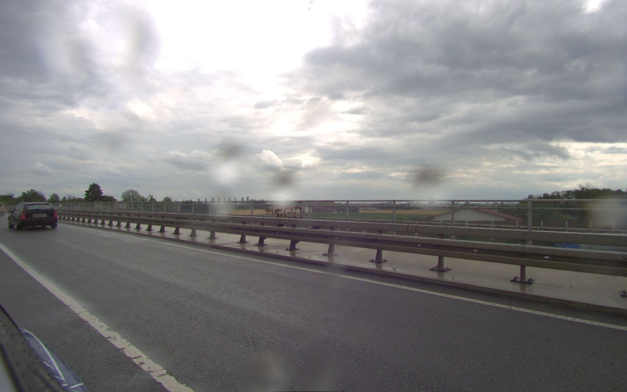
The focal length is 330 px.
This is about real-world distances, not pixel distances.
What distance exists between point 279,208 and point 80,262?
7.51 meters

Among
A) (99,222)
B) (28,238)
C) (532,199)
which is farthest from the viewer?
(99,222)

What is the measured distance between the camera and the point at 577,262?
4637 millimetres

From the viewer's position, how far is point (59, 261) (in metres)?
8.02

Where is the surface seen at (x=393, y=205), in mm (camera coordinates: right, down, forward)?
(2707, 327, 10325)

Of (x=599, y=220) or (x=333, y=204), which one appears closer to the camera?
(x=599, y=220)

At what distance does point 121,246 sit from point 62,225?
28.4ft

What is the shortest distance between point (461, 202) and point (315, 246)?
4.24 metres

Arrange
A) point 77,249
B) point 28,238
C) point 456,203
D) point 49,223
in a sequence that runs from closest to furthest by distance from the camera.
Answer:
point 456,203, point 77,249, point 28,238, point 49,223

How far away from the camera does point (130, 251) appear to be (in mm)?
9548

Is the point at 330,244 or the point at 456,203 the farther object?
the point at 456,203

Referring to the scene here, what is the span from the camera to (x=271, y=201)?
14194 mm

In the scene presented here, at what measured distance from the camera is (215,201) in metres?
17.0

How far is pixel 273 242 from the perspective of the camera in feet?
33.5

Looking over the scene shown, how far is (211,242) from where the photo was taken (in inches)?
418

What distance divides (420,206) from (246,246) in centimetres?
529

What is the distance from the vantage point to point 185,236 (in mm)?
12224

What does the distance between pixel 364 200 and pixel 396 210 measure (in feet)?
3.81

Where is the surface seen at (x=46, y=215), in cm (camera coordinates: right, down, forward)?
(-1249, 94, 1550)

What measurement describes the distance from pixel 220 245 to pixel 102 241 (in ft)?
16.2

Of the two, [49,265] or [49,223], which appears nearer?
[49,265]

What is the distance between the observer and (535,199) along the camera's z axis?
25.8ft

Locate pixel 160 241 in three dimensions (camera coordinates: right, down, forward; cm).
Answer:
(-516, 160, 1138)
